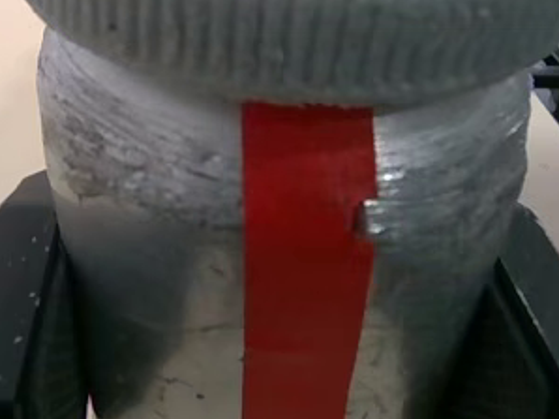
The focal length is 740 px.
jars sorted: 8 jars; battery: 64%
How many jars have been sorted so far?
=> 8 jars
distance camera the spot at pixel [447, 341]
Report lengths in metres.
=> 0.071 meters.
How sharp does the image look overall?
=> The image looks somewhat soft and lacks fine detail.
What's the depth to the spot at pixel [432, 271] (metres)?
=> 0.063 meters.
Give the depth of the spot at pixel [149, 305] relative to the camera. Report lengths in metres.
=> 0.063 meters.
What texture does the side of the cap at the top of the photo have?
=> Vertical ridges
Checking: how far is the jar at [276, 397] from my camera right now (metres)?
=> 0.066 meters.
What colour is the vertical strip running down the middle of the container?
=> Red
